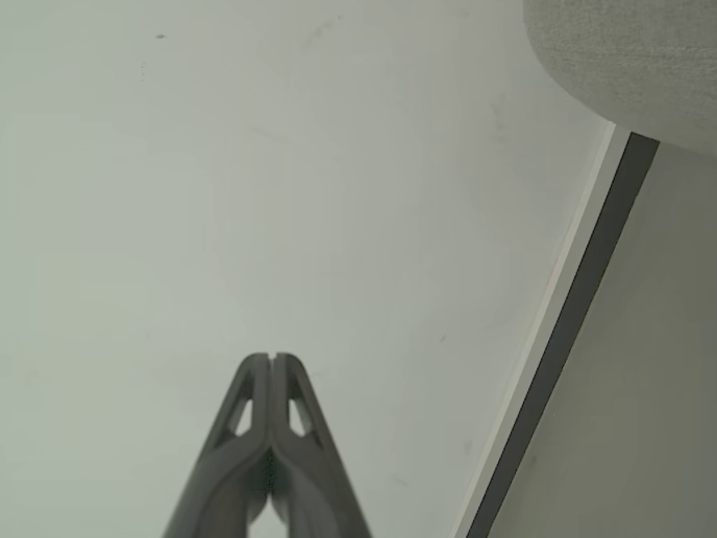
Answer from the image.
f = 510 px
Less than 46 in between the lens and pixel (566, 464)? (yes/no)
yes

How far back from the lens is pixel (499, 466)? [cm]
Maybe 86.3 cm.

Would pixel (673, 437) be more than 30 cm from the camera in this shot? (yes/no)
yes

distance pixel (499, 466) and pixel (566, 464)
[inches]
Roughly 4.8 in in a straight line.

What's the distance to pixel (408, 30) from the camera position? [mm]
Approximately 590 mm.

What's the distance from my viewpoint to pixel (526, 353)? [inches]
Depth: 31.0 in.

